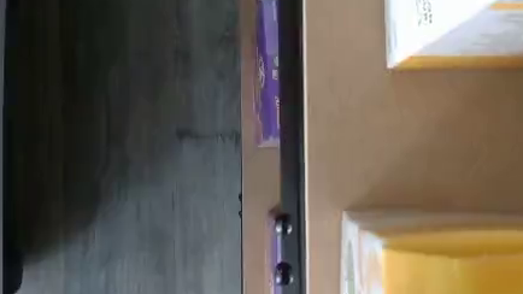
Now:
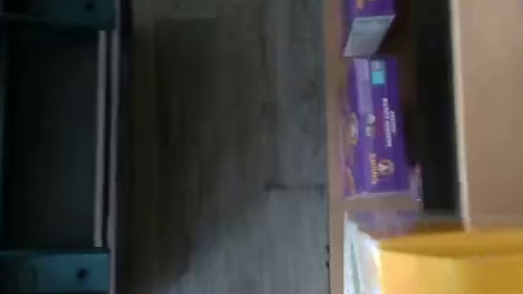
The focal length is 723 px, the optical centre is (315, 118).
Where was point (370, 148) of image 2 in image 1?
[276, 93]
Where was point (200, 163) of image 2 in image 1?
[108, 109]
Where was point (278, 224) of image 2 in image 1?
[191, 173]
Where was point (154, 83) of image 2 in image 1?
[59, 24]
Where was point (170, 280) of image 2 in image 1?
[76, 230]
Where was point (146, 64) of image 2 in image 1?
[50, 4]
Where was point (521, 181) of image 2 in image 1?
[367, 101]
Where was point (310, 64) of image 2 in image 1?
[226, 8]
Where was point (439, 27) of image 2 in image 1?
out of view
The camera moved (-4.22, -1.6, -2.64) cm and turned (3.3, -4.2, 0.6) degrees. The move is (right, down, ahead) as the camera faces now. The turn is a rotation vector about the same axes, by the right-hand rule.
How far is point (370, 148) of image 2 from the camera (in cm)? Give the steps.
Same point in image 1: (276, 93)
Lens distortion: small
With the camera's turn undone = (276, 93) rotated by (-3.3, 4.2, -0.6) degrees = (329, 135)
Shift in x = 329 − 370 = -41 px
Pixels from centre = 329 − 315 = 14 px
Depth = (focal length × move right − pixels from centre × move ahead) / shift = (723 × (-4.22) − 14 × (-2.64)) / (-41) = (-3051.06 − (-36.96)) / (-41) = -3014.1 / (-41) = 73.5 cm
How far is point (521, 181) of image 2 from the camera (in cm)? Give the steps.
Same point in image 1: (367, 101)
Lens distortion: small
With the camera's turn undone = (367, 101) rotated by (-3.3, 4.2, -0.6) degrees = (421, 142)
Shift in x = 421 − 521 = -100 px
Pixels from centre = 421 − 315 = 106 px
Depth = (focal length × move right − pixels from centre × move ahead) / shift = (723 × (-4.22) − 106 × (-2.64)) / (-100) = (-3051.06 − (-279.84)) / (-100) = -2771.22 / (-100) = 27.7 cm
